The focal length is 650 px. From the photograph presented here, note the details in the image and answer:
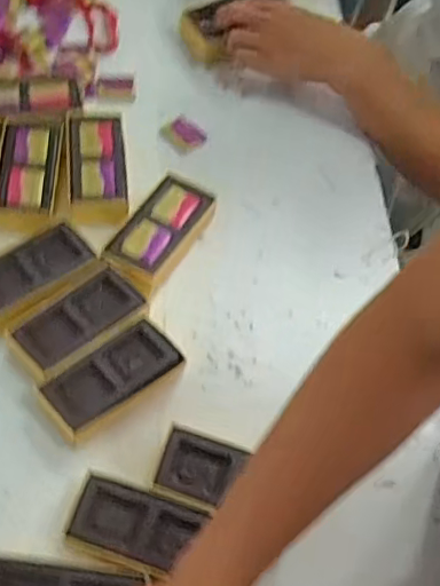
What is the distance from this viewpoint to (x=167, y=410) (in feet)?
1.717

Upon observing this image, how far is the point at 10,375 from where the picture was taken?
52.1 centimetres

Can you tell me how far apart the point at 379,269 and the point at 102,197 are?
0.264 metres

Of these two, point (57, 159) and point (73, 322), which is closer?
point (73, 322)

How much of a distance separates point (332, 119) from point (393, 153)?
7.6 centimetres

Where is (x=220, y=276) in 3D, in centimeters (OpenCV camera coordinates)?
(-0.1, -1.2, 61.2)

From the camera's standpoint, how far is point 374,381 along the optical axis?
0.347m

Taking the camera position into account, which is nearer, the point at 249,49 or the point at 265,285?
the point at 265,285

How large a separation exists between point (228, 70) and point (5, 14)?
259 millimetres

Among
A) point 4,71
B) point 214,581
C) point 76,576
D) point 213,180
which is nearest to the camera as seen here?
point 214,581

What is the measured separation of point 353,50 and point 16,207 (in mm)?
379

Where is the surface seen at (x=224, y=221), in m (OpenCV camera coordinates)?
(0.001, -0.063, 0.637)

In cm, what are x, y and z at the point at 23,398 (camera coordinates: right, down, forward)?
(-16.1, 8.6, 51.5)

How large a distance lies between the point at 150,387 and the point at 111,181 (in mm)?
215

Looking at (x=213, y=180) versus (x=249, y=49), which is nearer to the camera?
(x=213, y=180)

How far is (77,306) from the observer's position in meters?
0.541

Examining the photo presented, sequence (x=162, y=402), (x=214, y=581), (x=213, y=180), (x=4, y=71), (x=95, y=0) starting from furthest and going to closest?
(x=95, y=0)
(x=4, y=71)
(x=213, y=180)
(x=162, y=402)
(x=214, y=581)

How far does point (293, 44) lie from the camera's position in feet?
2.373

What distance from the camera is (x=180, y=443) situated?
0.489m

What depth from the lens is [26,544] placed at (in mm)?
446

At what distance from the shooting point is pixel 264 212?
65.3cm

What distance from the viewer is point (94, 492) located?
0.453 m

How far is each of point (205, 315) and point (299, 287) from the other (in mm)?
93
